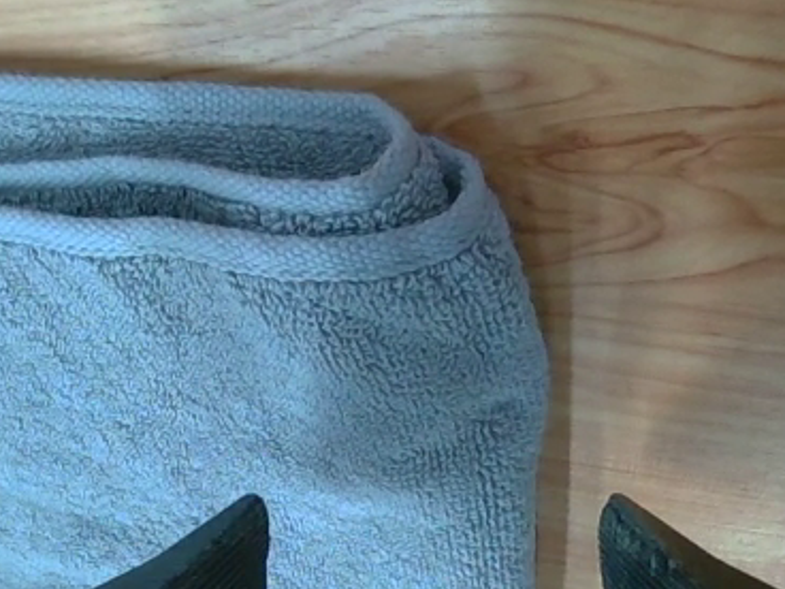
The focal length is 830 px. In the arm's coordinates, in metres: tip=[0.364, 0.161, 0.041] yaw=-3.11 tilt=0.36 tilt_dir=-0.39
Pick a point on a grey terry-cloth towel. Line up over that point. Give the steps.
Grey terry-cloth towel: at (77, 314)
Spot straight below the gripper: (449, 482)
Gap right in the image ≈ -0.077 m
Gap up in the image ≈ 0.019 m
Image right, in the arm's axes = (cos(yaw), sin(yaw)) = (cos(-3.11), sin(-3.11)) = (-1.000, -0.032)
Image up, in the arm's axes = (-sin(yaw), cos(yaw)) = (0.032, -1.000)
Move = gap right · image right + gap up · image up = -0.077 · (-1.000, -0.032) + 0.019 · (0.032, -1.000) = (0.078, -0.017) m
Goal = tip + move = (0.364, 0.161) + (0.078, -0.017) = (0.442, 0.144) m
Length of the move = √(0.078² + (-0.017)²) = 0.080 m
Lined up before moving (within 0.02 m)? 0.080 ≥ 0.02, so no
